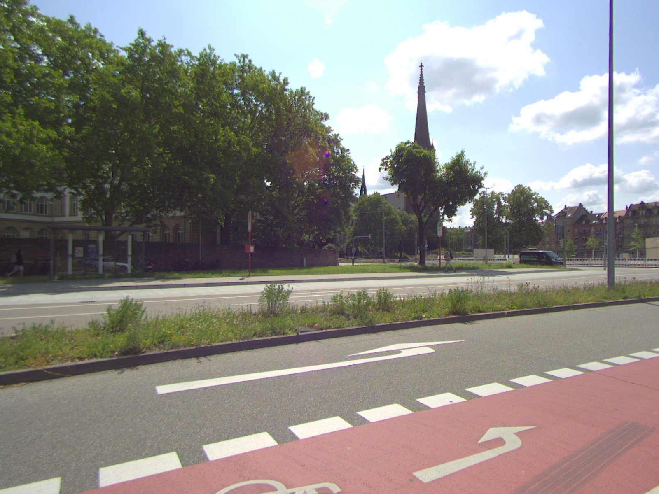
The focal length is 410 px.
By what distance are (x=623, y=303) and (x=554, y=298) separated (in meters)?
2.16

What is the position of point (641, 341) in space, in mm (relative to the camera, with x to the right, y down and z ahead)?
(5168, 1508, 6777)

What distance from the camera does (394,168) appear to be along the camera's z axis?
1496 inches

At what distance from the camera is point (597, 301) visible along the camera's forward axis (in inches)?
454

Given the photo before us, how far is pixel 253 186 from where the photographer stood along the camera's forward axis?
32490 millimetres

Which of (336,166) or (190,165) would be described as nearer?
(190,165)

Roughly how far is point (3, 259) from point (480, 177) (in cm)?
3476

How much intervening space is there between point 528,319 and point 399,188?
2906 cm

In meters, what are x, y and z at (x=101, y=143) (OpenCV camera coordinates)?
(-12.79, -5.60, 22.61)

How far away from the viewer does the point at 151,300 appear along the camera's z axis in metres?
12.4

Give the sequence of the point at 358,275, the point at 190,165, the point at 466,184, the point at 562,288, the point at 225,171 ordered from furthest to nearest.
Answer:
1. the point at 466,184
2. the point at 225,171
3. the point at 190,165
4. the point at 358,275
5. the point at 562,288

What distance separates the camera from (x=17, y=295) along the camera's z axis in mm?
14121

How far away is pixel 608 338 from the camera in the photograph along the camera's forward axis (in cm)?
689

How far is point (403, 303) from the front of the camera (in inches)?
350

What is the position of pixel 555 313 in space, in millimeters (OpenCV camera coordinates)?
(5276, 1484, 9519)

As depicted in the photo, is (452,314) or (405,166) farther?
(405,166)

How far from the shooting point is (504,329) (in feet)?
24.7

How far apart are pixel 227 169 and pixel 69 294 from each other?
781 inches

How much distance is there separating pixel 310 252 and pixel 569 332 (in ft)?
151

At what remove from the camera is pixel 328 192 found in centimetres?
4764

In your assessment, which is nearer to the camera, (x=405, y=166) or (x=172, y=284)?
(x=172, y=284)

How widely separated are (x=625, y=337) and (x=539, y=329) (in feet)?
4.35

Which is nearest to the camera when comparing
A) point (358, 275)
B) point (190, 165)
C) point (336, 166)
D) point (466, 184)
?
point (358, 275)
